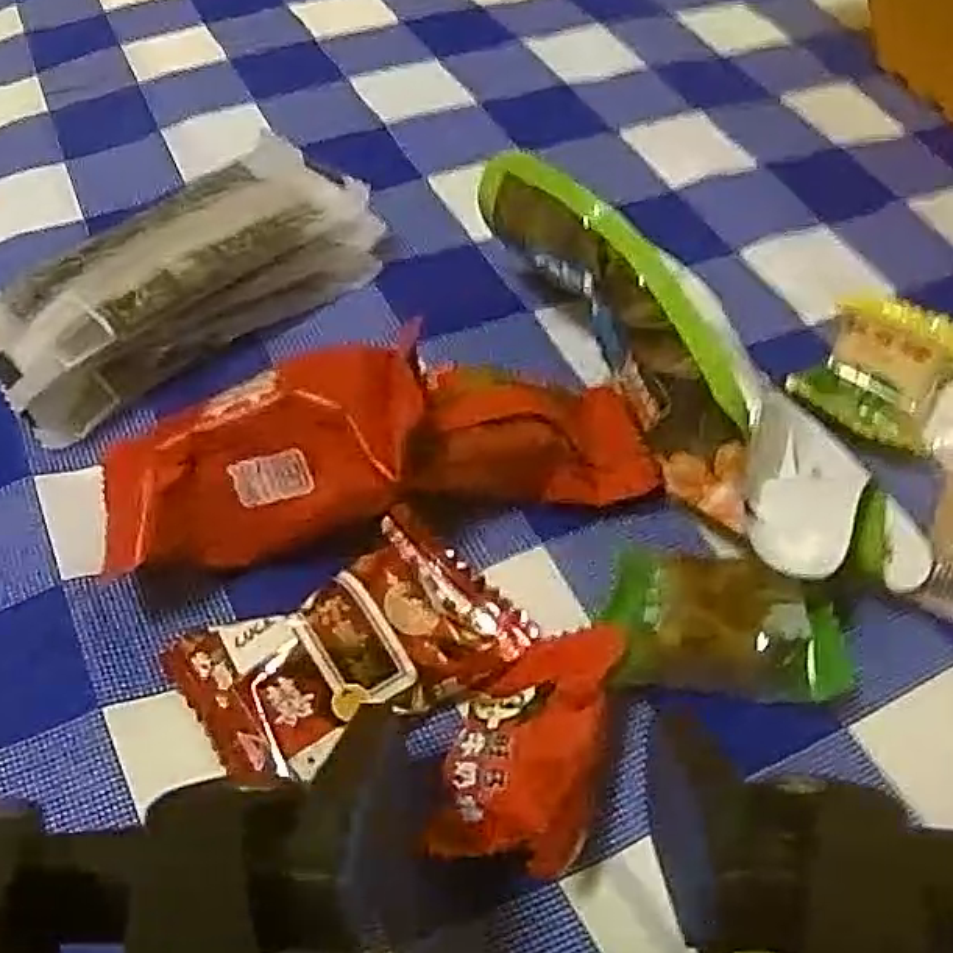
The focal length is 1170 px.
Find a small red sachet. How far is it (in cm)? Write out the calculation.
Pixel: (521, 768)
Edges: (459, 728), (603, 757)
Size in pixels = √((603 − 459)² + (757 − 728)²) = 147 px
True size ≈ 2.2 cm
Depth = focal length × true size / size in pixels = 1170 × 2.2 / 147 = 17.5 cm
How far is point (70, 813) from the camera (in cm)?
16.9
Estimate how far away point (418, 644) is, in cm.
18.3
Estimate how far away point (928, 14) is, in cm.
29.9
